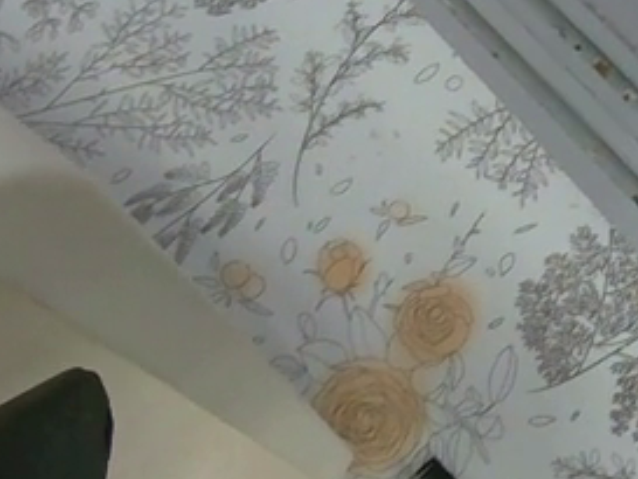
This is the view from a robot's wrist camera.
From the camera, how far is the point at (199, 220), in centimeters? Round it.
38 cm

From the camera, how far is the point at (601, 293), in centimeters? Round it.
35 cm

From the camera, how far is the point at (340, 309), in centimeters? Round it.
36 cm

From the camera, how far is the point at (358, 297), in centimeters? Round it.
36 cm

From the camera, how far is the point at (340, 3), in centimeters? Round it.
40 cm

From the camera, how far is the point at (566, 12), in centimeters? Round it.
44 cm

